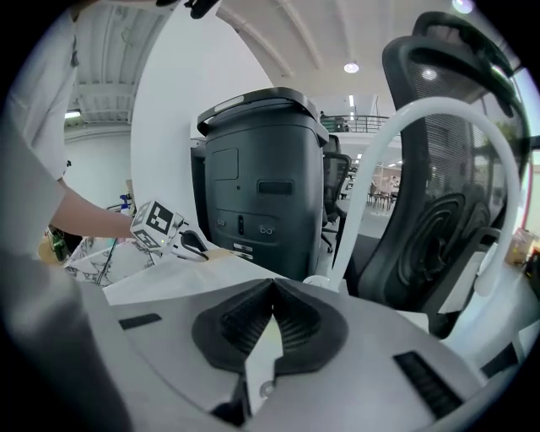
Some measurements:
(1) whether the spot at pixel (x=305, y=238) is farther from the viewer than the spot at pixel (x=218, y=261)
(yes/no)
Solution: Yes.
(2) Tell me how far into the scene the spot at pixel (x=202, y=210) sits, measured from the camera.
Solution: 0.693 m.
(3) Camera-to-spot at pixel (x=297, y=222) range?
Solution: 0.445 m.
(4) Which one's nearer, the spot at pixel (x=337, y=176) or the spot at pixel (x=343, y=245)?
Solution: The spot at pixel (x=343, y=245).
(5) Compute the depth of the spot at pixel (x=264, y=132) in camera coordinates.
Solution: 0.387 m.
(6) What's the as-the-crow-flies distance from the spot at pixel (x=305, y=238) to the spot at pixel (x=218, y=261)?
Solution: 0.317 m.
